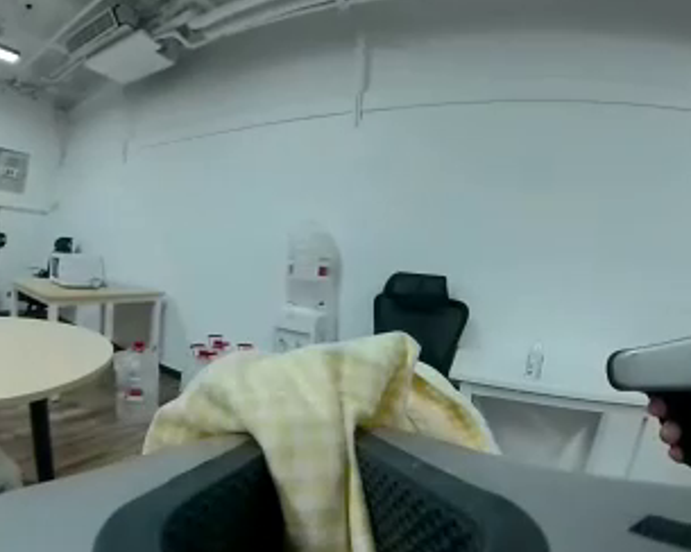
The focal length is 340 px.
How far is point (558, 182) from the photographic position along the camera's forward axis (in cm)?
185.0

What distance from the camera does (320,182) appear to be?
8.127ft

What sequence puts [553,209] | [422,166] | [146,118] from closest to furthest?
[553,209]
[422,166]
[146,118]

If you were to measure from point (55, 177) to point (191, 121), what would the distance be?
11.098ft

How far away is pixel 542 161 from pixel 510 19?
43.59 inches

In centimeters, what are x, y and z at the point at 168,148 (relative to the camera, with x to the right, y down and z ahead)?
(-187.1, -137.4, 321.2)

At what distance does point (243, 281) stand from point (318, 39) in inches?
85.82

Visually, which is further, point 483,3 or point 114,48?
point 114,48

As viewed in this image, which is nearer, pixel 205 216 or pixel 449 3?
pixel 449 3

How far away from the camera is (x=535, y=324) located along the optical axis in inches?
74.14

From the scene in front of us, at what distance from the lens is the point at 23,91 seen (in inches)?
134.81

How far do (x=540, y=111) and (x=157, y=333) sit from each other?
3.622m

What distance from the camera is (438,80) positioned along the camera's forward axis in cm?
215.7

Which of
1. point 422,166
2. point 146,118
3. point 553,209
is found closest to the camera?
point 553,209

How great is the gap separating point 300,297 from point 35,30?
467.0 centimetres

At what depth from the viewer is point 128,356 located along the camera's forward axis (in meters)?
2.098

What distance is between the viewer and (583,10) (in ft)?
5.760

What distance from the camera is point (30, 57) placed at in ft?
8.850

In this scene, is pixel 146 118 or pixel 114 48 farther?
pixel 146 118

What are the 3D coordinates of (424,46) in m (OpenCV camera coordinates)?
(0.613, -1.670, 2.199)

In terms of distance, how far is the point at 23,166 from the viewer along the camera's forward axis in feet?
12.402

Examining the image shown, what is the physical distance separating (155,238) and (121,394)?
1.746 m

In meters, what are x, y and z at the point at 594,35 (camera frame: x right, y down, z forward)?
(1.702, -1.565, 1.736)
